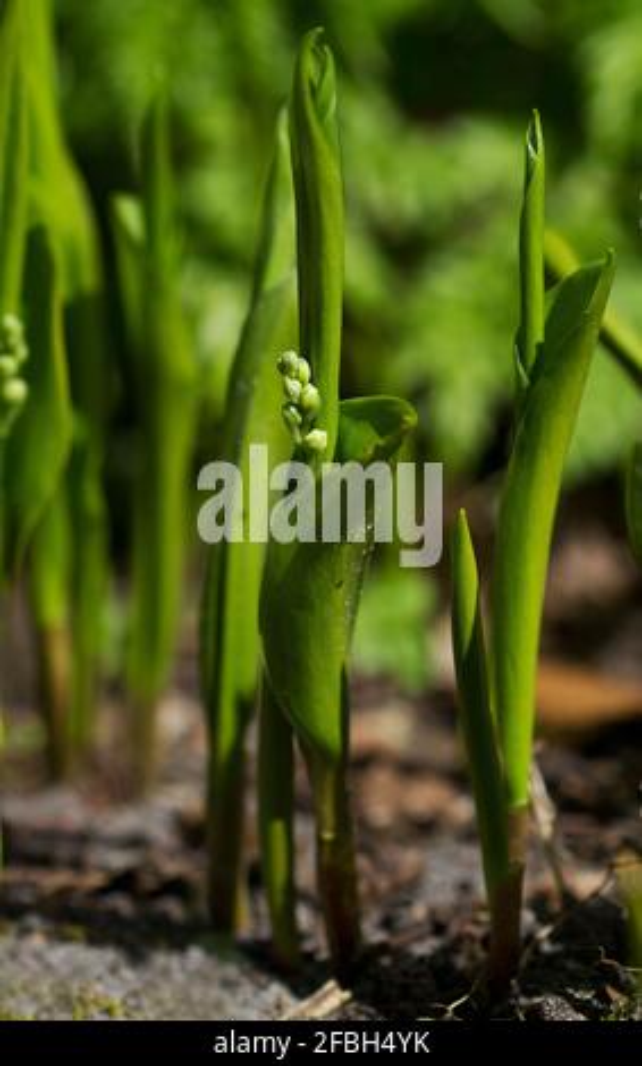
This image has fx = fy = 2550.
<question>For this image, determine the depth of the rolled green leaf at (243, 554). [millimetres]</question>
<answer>454 mm</answer>
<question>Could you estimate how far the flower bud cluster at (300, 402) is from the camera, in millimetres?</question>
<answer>397 mm</answer>
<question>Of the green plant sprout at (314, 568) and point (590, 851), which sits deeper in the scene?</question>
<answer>point (590, 851)</answer>
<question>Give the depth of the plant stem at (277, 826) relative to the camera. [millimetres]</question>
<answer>450 mm</answer>
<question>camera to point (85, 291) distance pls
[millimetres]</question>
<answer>520 mm</answer>
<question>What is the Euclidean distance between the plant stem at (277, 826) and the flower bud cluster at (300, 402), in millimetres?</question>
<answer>89 mm</answer>
